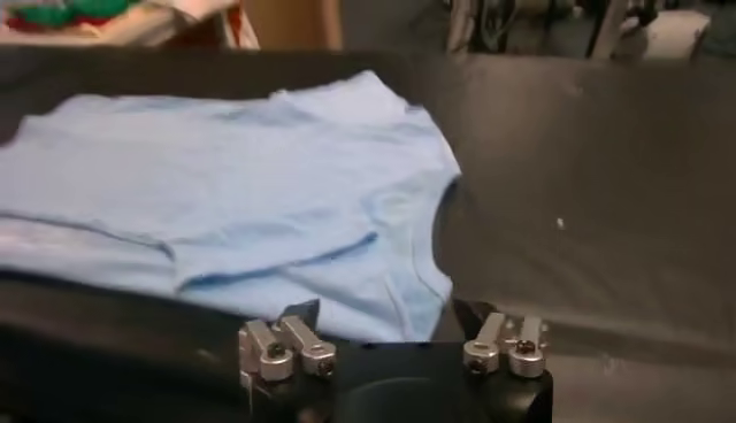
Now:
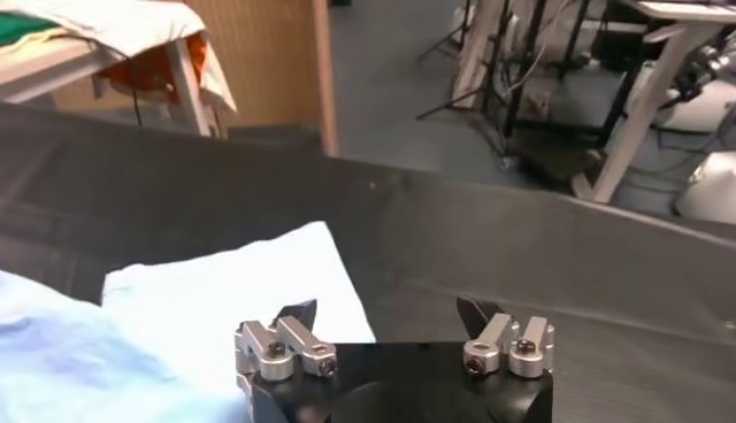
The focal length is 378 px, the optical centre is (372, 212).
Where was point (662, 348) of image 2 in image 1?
[568, 78]
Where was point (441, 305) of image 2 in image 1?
[429, 69]
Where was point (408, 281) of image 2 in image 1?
[407, 61]
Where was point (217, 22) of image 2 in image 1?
out of view
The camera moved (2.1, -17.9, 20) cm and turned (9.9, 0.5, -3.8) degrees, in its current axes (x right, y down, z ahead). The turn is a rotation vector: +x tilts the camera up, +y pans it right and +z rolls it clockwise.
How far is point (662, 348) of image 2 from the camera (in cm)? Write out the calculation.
Match in image 1: (568, 78)
Lens distortion: small
With the camera's turn undone = (568, 78) rotated by (-9.9, -0.5, 3.8) degrees = (562, 161)
Disparity in y = 161 - 348 = -187 px
Pixels from centre = 161 - 212 = -51 px
Depth = (focal length · move down - pixels from centre · move ahead) / disparity = (378 · (-17.9) - (-51) · 20) / (-187) = (-6766.2 - (-1020)) / (-187) = -5746.2 / (-187) = 30.7 cm
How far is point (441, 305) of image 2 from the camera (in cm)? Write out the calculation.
Match in image 1: (429, 69)
Lens distortion: small
With the camera's turn undone = (429, 69) rotated by (-9.9, -0.5, 3.8) degrees = (430, 144)
Disparity in y = 144 - 305 = -161 px
Pixels from centre = 144 - 212 = -68 px
Depth = (focal length · move down - pixels from centre · move ahead) / disparity = (378 · (-17.9) - (-68) · 20) / (-161) = (-6766.2 - (-1360)) / (-161) = -5406.2 / (-161) = 33.6 cm
